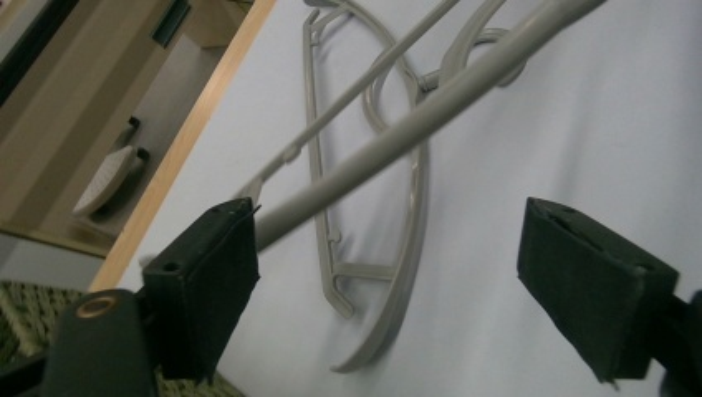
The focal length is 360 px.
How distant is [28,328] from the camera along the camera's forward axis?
9.15 inches

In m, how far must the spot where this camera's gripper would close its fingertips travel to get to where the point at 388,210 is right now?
0.160

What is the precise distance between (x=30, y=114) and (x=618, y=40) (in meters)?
1.440

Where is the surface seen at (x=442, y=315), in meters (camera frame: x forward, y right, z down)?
(0.222, 0.056, 0.073)

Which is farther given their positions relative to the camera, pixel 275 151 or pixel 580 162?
pixel 275 151

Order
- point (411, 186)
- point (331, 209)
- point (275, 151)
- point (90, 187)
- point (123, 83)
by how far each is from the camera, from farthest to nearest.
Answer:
point (90, 187) → point (123, 83) → point (275, 151) → point (331, 209) → point (411, 186)

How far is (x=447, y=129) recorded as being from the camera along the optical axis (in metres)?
0.277

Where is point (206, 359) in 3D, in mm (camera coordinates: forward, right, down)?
(71, -29, 32)

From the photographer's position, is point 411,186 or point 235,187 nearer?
point 411,186

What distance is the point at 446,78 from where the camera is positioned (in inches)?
11.33

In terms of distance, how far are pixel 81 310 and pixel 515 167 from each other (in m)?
0.239

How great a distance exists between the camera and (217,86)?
0.513m

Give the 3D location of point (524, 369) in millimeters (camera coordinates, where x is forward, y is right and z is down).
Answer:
(191, 92, 92)

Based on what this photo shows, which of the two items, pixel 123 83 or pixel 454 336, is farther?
pixel 123 83

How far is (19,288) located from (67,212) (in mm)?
1136

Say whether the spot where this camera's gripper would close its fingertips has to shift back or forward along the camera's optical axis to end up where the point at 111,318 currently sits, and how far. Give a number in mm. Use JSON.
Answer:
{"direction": "back", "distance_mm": 54}

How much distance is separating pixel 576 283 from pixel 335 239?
20.4cm

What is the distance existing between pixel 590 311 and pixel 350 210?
223 mm

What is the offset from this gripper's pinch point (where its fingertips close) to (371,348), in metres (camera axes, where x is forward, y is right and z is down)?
(0.110, 0.003, 0.087)

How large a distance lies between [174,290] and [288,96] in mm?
354

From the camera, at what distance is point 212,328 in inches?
2.92

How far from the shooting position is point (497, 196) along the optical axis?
0.237 m

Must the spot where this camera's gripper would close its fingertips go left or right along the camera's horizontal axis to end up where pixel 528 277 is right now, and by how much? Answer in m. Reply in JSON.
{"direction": "right", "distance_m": 0.036}

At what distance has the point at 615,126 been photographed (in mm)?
219

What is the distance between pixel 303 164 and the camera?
1.111ft

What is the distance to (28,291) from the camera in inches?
11.20

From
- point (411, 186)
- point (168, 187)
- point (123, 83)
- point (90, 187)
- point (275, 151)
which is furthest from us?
point (90, 187)
